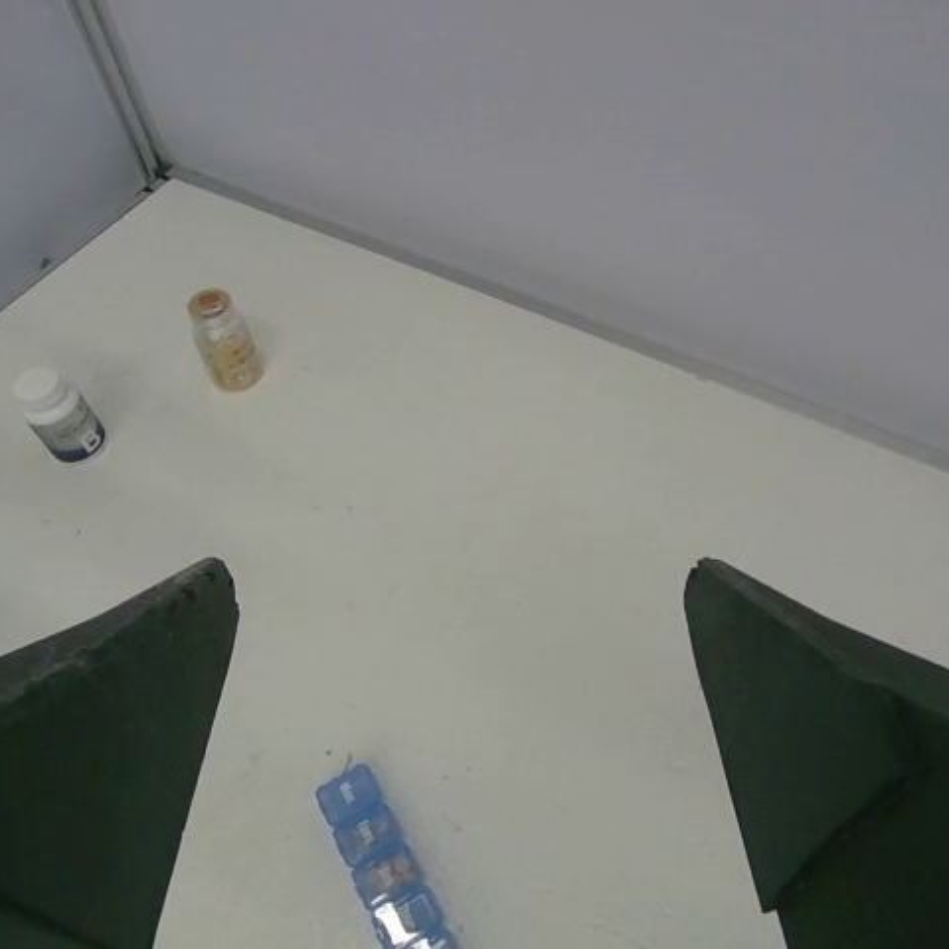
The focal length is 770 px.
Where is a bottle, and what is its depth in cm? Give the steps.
Location: (222, 337)
Endpoints: (201, 291), (246, 388)
Apparent span = √((246 - 201)² + (388 - 291)²) = 107 px
Physical span ≈ 10.2 cm
Depth = focal length · physical span / apparent span = 770 · 10.2 / 107 = 73.4 cm
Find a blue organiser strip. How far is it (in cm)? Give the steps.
Location: (408, 918)
Endpoints: (355, 880), (412, 854)
Apparent span = √((412 - 355)² + (880 - 854)²) = 63 px
Physical span ≈ 4.0 cm
Depth = focal length · physical span / apparent span = 770 · 4.0 / 63 = 48.9 cm
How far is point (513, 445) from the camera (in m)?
0.702
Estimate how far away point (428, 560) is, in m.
0.640
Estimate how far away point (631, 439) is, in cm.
70.1
